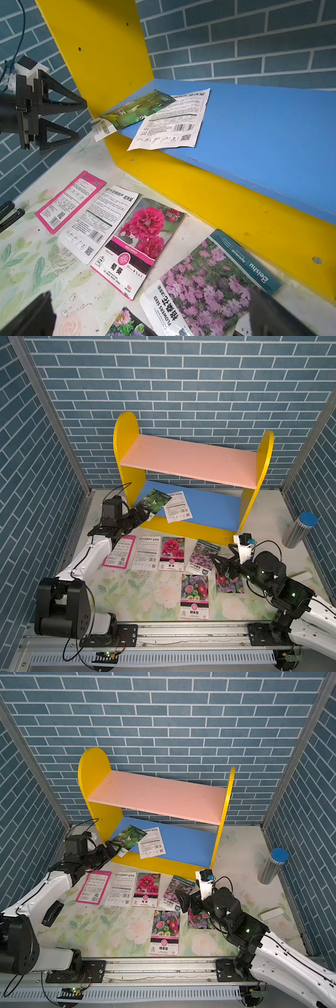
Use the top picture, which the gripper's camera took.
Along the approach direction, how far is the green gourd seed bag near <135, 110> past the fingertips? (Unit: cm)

39 centimeters

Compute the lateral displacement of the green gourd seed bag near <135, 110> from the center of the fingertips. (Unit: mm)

left 26 millimeters

